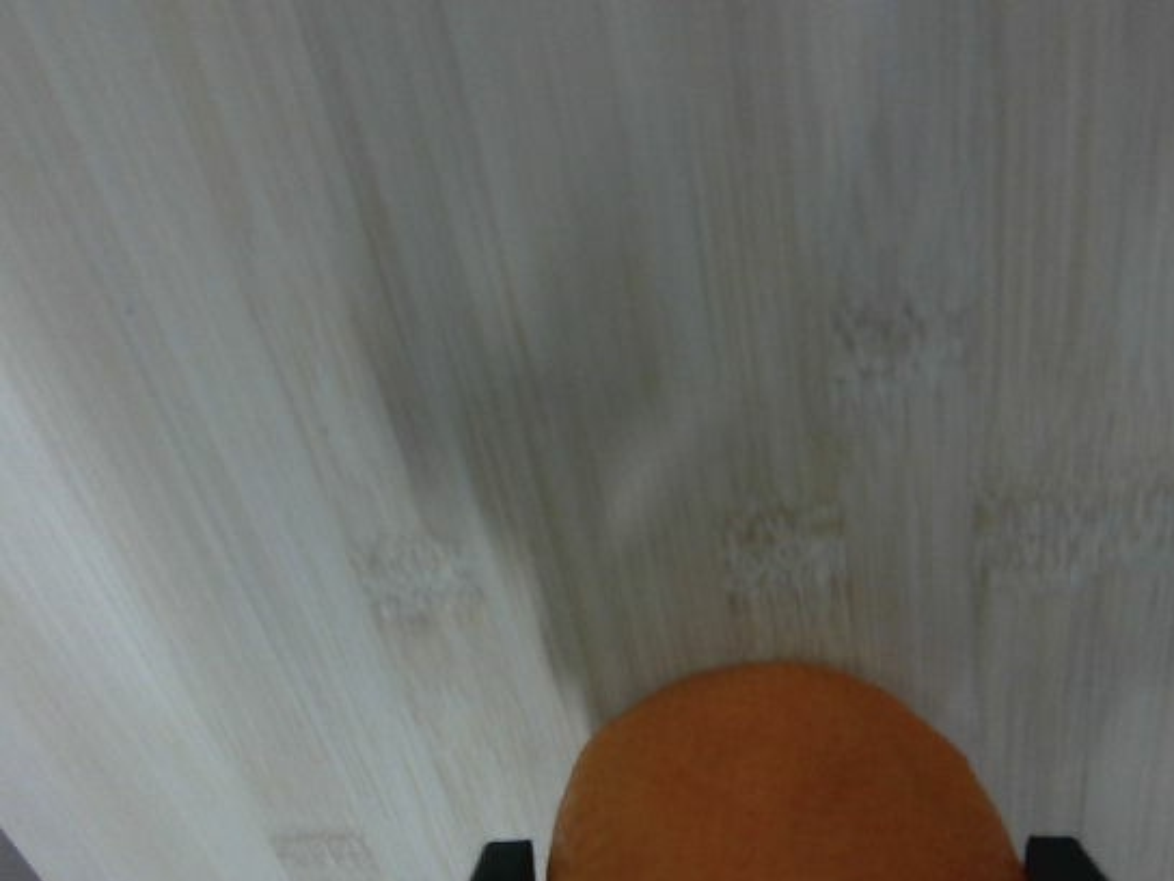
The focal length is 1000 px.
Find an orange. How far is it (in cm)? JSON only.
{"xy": [784, 862], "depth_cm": 11.9}
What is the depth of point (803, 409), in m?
0.138
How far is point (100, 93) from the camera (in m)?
0.120
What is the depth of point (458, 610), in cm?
15.9
